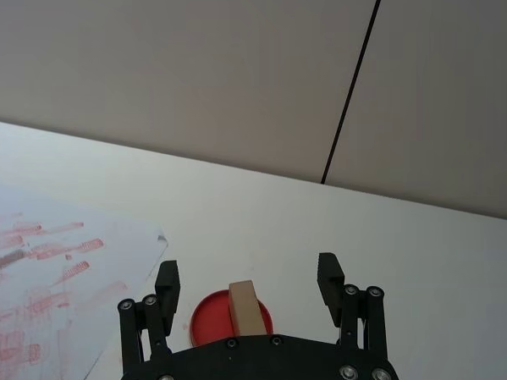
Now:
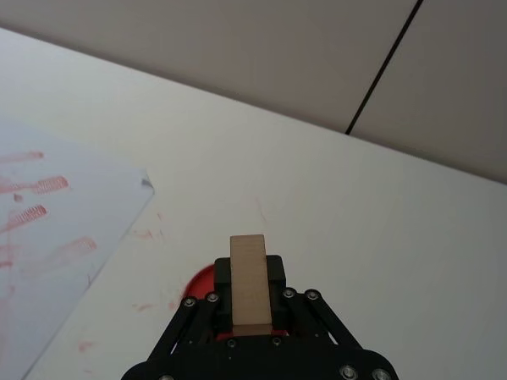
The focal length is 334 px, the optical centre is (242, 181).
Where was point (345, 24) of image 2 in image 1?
[303, 101]
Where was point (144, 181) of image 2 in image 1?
[160, 237]
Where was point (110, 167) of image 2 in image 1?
[133, 229]
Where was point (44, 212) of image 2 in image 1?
[87, 266]
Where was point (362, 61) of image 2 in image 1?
[322, 126]
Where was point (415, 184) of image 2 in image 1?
[380, 219]
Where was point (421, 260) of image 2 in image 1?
[386, 278]
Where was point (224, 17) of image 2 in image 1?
[212, 105]
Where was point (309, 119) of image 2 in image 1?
[289, 175]
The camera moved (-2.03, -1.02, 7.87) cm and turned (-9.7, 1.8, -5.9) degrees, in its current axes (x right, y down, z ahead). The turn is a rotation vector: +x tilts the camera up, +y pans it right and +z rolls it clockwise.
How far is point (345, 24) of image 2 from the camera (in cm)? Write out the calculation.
In image 1: (303, 101)
Lens distortion: small
Without the rotation = (303, 101) rotated by (9.7, -1.8, 5.9) degrees = (307, 46)
Shift in x = 307 - 345 = -38 px
Pixels from centre = 307 - 242 = 65 px
Depth = (focal length * move right - pixels from centre * move ahead) / shift = (334 * (-2.03) - 65 * 7.87) / (-38) = (-678.02 - 511.55) / (-38) = -1189.57 / (-38) = 31.3 cm
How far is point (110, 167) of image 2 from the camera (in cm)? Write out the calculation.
In image 1: (133, 229)
Lens distortion: small
Without the rotation = (133, 229) rotated by (9.7, -1.8, 5.9) degrees = (121, 160)
Shift in x = 121 - 110 = 11 px
Pixels from centre = 121 - 242 = -121 px
Depth = (focal length * move right - pixels from centre * move ahead) / shift = (334 * (-2.03) - (-121) * 7.87) / 11 = (-678.02 - (-952.27)) / 11 = 274.25 / 11 = 24.9 cm
